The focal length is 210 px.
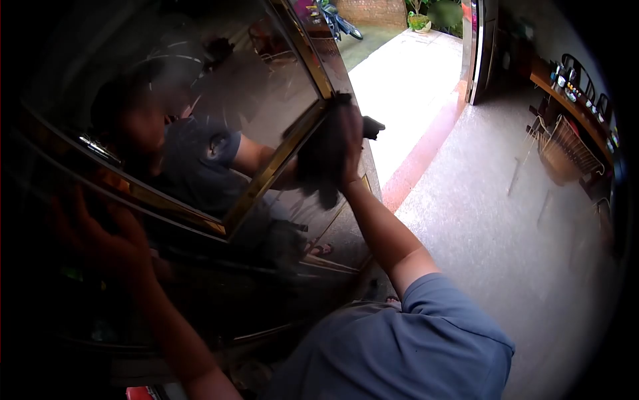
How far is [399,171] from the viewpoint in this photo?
1.459 m

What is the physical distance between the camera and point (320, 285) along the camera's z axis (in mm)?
1097

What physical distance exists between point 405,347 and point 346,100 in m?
0.400

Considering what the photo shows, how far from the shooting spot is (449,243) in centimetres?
114.0

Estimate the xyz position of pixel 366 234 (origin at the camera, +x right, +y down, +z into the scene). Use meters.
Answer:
(0.116, 0.060, 0.420)

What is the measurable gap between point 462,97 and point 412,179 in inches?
40.25

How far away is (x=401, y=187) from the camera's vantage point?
1422mm

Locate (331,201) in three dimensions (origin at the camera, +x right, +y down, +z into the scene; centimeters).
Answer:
(4.0, -0.8, 41.0)

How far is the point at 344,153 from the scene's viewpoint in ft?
1.222

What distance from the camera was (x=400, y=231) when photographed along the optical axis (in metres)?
0.373

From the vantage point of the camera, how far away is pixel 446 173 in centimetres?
125.7

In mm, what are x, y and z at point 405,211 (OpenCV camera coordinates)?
(678, 42, 1374)

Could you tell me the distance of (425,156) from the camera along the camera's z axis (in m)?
1.377

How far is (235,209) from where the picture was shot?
31.8 centimetres

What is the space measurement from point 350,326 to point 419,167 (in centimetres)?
140.1
